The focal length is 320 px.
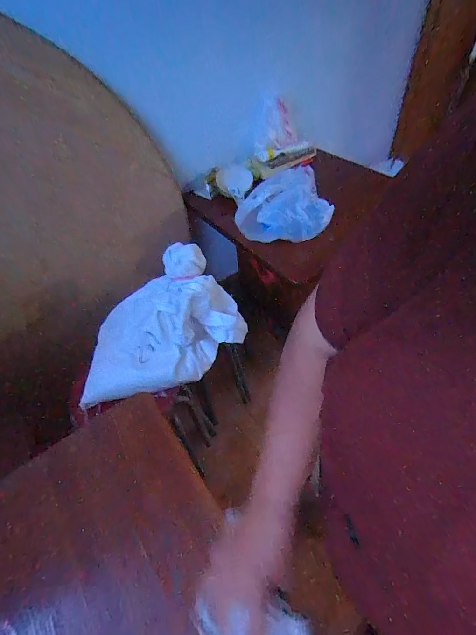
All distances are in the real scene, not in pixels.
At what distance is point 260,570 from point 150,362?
524 millimetres

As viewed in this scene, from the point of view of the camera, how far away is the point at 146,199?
36.93 inches

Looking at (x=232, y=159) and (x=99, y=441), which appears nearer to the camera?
(x=99, y=441)

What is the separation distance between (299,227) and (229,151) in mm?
338

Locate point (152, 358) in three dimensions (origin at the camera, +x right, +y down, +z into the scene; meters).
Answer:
(-0.211, 0.101, 0.779)

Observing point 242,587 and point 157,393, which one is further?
point 157,393

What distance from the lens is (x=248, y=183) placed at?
119.7cm

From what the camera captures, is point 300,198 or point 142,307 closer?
point 142,307

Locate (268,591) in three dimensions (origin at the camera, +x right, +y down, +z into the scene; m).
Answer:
(0.031, 0.286, 0.329)

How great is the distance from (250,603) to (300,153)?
4.345ft

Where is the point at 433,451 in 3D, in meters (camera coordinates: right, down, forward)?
(0.198, 0.135, 0.319)

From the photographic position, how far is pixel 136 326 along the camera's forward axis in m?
0.786

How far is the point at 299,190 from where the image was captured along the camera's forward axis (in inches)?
36.03

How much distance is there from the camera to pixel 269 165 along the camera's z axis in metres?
1.177

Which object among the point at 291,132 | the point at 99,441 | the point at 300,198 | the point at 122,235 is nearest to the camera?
the point at 99,441

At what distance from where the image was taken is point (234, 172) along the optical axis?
109.0 cm

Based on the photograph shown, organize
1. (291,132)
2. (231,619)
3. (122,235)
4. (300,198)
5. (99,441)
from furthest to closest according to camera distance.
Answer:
1. (291,132)
2. (122,235)
3. (300,198)
4. (99,441)
5. (231,619)

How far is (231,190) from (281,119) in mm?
281

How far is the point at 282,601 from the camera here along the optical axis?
32.4 cm

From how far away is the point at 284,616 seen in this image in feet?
1.039

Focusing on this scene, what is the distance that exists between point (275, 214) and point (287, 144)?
18.81 inches

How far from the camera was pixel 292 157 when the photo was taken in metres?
1.223

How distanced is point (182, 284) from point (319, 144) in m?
0.922
